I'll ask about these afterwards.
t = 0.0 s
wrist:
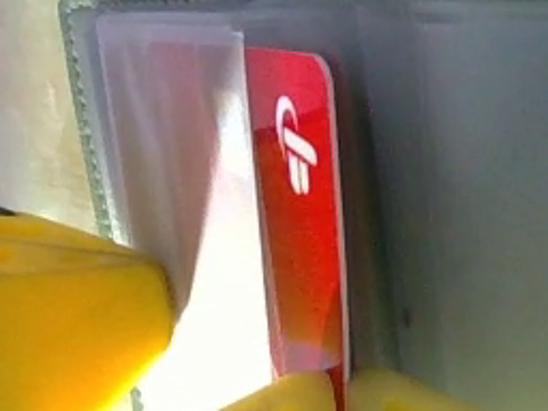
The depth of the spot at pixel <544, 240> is 3.4 inches.
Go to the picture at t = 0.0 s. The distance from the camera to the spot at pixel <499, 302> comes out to 3.7 inches.
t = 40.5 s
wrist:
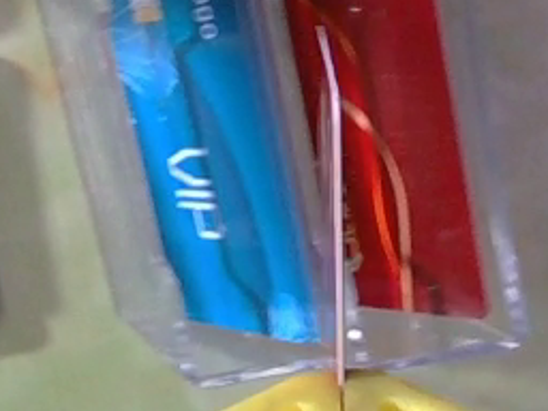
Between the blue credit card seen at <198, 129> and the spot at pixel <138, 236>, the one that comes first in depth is the blue credit card seen at <198, 129>.
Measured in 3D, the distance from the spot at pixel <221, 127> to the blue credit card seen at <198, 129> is 0.3 inches.
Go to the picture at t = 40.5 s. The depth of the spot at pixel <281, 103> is 6.3 inches.
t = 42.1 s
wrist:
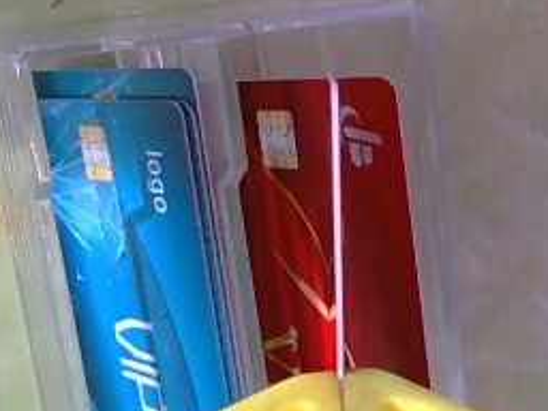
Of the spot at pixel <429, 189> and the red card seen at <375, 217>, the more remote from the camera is the spot at pixel <429, 189>.
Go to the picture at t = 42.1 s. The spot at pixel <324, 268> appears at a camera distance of 5.6 inches.
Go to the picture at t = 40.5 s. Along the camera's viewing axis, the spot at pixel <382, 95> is 6.3 inches out.
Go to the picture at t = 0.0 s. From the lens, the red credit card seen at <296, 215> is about 4.0 inches away.
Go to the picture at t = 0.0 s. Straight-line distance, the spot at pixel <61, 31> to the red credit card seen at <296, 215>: 3.6 inches.
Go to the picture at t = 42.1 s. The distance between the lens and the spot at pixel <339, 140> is 5.3 inches.
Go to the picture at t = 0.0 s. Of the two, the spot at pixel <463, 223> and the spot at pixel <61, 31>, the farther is the spot at pixel <61, 31>.
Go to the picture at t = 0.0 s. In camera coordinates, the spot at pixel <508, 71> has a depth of 3.2 inches.
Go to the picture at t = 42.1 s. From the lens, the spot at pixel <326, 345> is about 5.7 inches away.
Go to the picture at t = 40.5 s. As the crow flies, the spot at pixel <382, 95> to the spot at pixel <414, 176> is 0.7 inches.
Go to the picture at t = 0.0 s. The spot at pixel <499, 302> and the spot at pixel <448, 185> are 0.6 inches apart.
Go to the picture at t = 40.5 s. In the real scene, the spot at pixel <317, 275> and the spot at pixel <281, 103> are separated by 1.4 inches, point to point.
